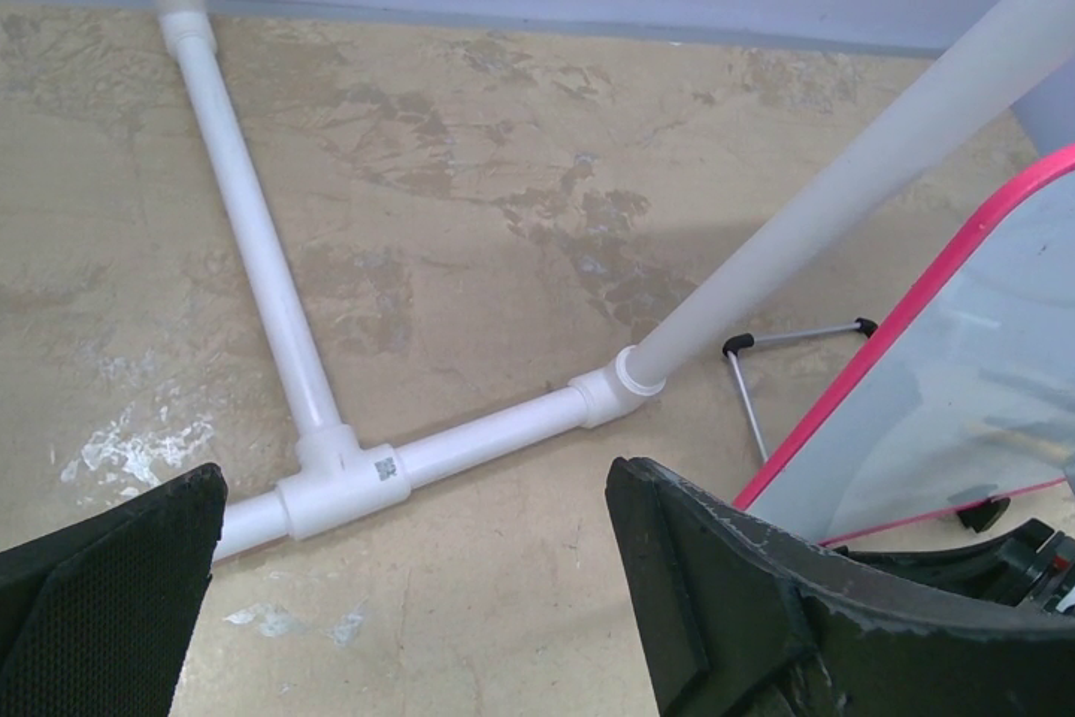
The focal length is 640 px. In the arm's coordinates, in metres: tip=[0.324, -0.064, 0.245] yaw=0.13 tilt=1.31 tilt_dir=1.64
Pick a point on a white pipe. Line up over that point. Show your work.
White pipe: at (1026, 36)
Going straight down, the gripper lands at: (355, 591)
Error right in the picture ≈ 0.156 m
Error up in the picture ≈ 0.117 m
Picture right, in the arm's axes = (cos(yaw), sin(yaw)) = (cos(0.13), sin(0.13)) = (0.992, 0.130)
Picture up, in the arm's axes = (-sin(yaw), cos(yaw)) = (-0.130, 0.992)
Move = error right × picture right + error up × picture up = 0.156 × (0.992, 0.130) + 0.117 × (-0.130, 0.992) = (0.140, 0.136) m
Target = tip + move = (0.324, -0.064) + (0.140, 0.136) = (0.464, 0.072) m
Distance to move = √(0.140² + 0.136²) = 0.195 m
Lined up before moving (within 0.02 m)? 0.195 ≥ 0.02, so no
